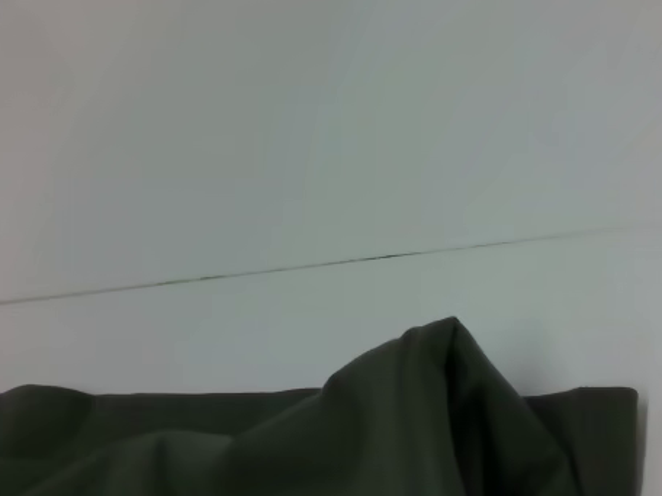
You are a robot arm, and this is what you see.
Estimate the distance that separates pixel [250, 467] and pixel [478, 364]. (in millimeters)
Around 105 mm.

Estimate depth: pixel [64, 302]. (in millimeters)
Around 536 mm.

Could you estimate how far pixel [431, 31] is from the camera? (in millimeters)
Around 583 mm.

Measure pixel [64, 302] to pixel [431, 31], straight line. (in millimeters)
Around 292 mm.

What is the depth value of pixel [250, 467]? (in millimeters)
Around 353 mm.

